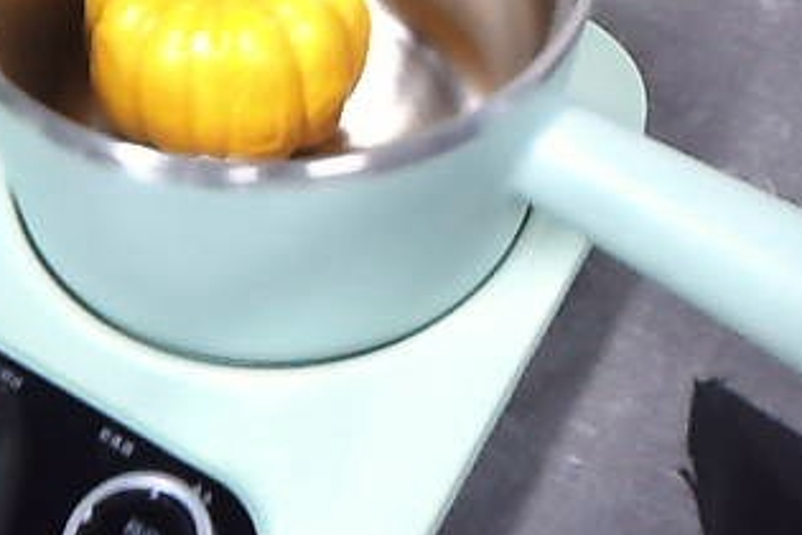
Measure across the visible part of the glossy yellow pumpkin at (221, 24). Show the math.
Real size ≈ 7.6 cm
Opposite edges: (87, 24), (367, 24)
Size in the image = 367 - 87 = 280 px
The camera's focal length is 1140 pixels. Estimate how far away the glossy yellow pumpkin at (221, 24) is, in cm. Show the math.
Depth = focal length * real size / size in the image = 1140 * 7.6 / 280 = 30.9 cm
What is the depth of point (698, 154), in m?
0.409
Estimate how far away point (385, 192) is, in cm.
23.7
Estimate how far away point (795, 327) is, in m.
0.235
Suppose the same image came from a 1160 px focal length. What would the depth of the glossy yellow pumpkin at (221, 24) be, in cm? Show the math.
Depth = focal length * real size / size in the image = 1160 * 7.6 / 280 = 31.5 cm
